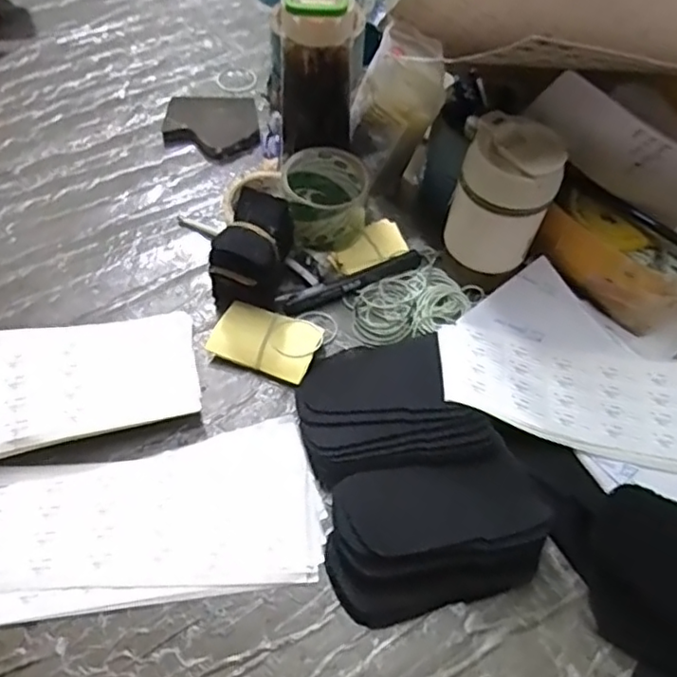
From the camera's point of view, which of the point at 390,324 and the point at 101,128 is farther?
the point at 101,128

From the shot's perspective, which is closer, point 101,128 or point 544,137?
point 544,137

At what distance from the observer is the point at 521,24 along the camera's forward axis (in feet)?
1.859

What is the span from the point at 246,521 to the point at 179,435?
0.311ft

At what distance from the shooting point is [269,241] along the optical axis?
1.835 ft

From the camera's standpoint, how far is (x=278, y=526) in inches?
19.52

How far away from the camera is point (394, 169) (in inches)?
26.41

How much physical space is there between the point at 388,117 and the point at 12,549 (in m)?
0.498

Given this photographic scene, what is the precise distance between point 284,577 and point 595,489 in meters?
0.250

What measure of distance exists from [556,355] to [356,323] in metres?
0.188

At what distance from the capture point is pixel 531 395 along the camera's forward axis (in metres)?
0.550

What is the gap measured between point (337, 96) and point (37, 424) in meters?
0.412

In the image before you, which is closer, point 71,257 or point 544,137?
point 544,137

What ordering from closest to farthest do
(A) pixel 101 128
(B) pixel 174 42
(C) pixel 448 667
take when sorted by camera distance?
(C) pixel 448 667 < (A) pixel 101 128 < (B) pixel 174 42

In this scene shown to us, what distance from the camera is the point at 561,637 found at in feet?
1.518

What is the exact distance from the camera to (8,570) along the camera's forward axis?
1.528 feet

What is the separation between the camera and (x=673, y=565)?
0.469 metres

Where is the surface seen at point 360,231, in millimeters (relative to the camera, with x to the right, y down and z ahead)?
(23, -109, 645)

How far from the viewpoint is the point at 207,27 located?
851mm

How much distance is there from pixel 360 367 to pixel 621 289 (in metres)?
0.248

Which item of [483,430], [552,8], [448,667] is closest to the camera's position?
[448,667]

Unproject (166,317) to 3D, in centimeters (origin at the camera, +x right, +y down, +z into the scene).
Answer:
(-16.2, -2.0, 59.6)

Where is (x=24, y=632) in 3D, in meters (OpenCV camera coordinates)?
(-0.222, 0.208, 0.446)
